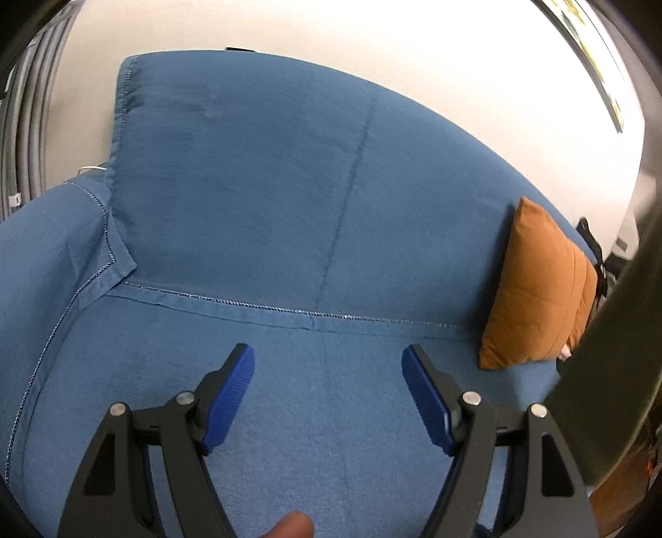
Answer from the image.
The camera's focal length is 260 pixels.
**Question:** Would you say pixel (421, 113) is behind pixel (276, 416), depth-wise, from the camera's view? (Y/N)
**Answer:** Y

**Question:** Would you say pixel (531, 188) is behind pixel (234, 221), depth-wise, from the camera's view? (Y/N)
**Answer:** Y

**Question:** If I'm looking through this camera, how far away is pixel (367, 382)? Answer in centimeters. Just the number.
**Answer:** 38.7

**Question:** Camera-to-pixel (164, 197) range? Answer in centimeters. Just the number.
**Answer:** 35.9

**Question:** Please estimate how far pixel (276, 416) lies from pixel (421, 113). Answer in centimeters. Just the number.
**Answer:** 53.3

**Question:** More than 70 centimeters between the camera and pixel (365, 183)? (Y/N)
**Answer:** N

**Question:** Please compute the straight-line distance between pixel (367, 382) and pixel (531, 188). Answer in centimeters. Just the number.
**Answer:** 60.6

